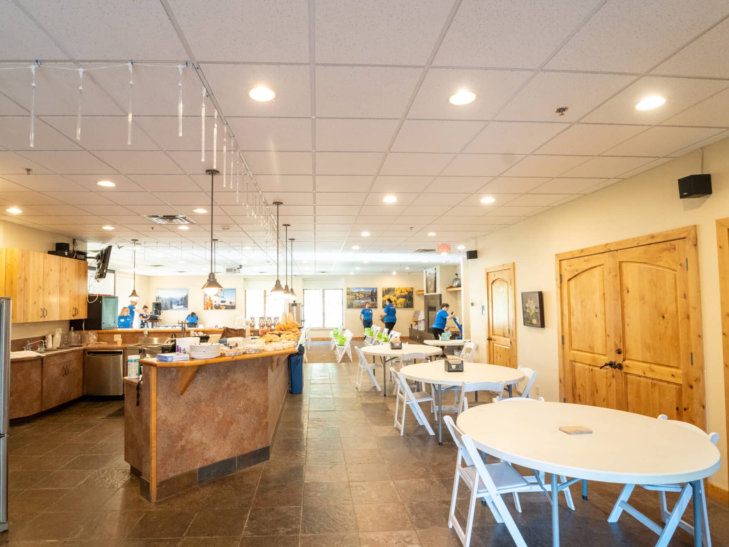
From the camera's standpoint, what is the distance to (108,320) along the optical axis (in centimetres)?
828

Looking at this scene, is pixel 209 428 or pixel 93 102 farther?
pixel 209 428

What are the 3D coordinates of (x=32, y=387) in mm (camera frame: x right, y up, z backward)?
(-4726, -1634, -5984)

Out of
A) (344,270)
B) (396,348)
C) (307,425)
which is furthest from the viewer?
(344,270)

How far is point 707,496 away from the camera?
3.37 metres

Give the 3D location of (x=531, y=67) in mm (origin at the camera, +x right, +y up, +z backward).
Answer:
(963, 1180, -2323)

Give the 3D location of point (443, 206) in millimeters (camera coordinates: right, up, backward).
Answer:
(1127, 945, -5718)

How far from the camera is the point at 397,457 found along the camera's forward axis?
4.24 m

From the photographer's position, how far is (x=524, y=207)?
5745mm

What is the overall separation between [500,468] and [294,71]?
2.89 m

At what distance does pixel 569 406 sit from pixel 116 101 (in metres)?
3.99

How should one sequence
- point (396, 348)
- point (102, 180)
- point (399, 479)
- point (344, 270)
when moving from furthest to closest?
point (344, 270) > point (396, 348) > point (102, 180) > point (399, 479)

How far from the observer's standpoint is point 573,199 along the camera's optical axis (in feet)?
17.3

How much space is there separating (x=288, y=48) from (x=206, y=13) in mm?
409

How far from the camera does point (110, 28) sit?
2029 mm

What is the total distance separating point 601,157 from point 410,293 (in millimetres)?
14643

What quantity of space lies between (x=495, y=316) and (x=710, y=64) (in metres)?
5.74

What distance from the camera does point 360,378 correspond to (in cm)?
768

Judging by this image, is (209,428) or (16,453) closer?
(209,428)

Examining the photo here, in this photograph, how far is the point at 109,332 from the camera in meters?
7.98

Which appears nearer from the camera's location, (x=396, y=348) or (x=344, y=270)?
(x=396, y=348)

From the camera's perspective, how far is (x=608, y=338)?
15.2 feet

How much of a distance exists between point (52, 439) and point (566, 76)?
258 inches
